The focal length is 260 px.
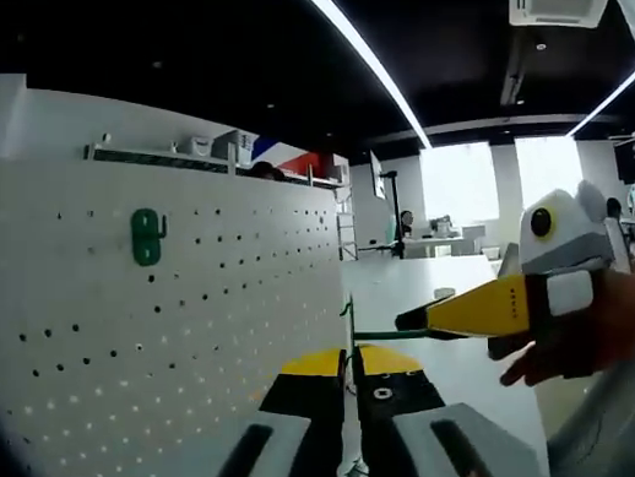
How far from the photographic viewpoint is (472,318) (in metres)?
0.08

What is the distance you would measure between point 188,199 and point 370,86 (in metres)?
3.60

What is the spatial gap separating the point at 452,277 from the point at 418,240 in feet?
7.65

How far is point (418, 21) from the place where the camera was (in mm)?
1814

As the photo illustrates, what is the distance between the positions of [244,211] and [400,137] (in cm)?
531.5

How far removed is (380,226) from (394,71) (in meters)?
3.03

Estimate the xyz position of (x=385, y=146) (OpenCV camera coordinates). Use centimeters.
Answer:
(147.6, -202.8, 532.5)

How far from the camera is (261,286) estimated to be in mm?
287

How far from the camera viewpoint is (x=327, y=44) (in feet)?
7.16

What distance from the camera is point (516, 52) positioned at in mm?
1788

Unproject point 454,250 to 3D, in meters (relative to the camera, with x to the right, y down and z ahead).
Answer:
(1.837, 0.182, 3.159)

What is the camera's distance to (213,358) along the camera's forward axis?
0.22 m

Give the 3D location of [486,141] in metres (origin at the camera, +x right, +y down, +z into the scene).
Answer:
(3.493, -2.021, 4.314)

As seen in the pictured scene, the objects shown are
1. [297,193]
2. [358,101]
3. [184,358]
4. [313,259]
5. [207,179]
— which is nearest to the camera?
[184,358]

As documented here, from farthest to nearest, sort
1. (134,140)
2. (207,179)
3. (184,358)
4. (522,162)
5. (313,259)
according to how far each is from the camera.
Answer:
(522,162) → (134,140) → (313,259) → (207,179) → (184,358)

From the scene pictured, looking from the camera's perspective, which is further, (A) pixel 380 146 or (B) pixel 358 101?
(A) pixel 380 146

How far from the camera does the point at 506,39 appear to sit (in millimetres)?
1742

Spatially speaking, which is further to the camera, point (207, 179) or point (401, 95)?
point (401, 95)

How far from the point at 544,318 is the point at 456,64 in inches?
148.75

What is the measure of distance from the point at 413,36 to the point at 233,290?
3.12 meters

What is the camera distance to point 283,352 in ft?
1.01

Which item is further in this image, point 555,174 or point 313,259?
point 555,174

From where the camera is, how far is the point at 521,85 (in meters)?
2.63
